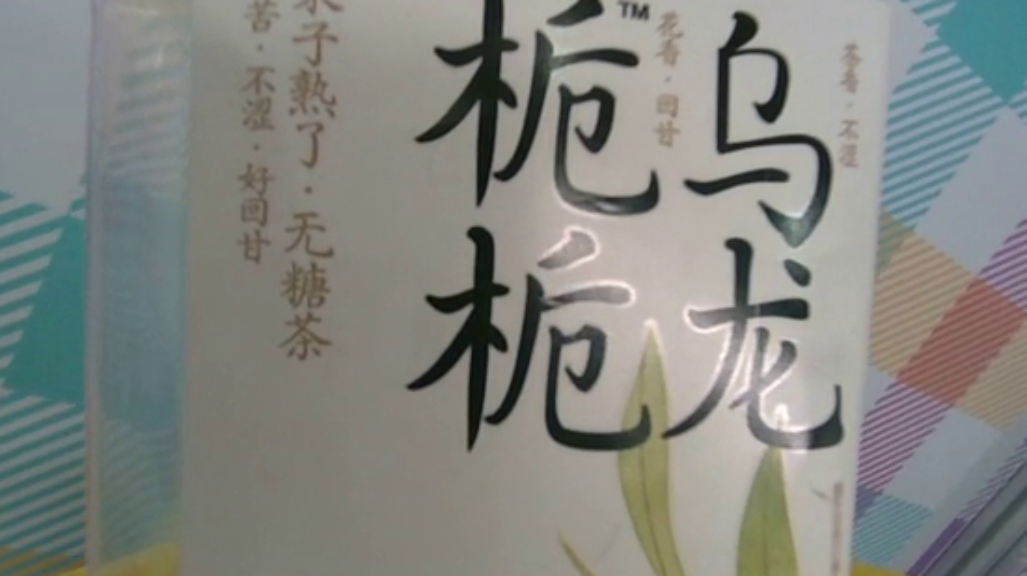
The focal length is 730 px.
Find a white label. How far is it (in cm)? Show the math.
Pixel: (535, 194)
Edges: (188, 332), (866, 348)
Size in the image = sqrt((866 - 188)^2 + (348 - 332)^2) = 678 px
Physical size: about 5.9 cm
Depth = focal length * physical size / size in the image = 730 * 5.9 / 678 = 6.4 cm
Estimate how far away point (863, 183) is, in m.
0.067
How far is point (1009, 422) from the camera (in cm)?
60.5
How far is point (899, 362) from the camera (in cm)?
51.6
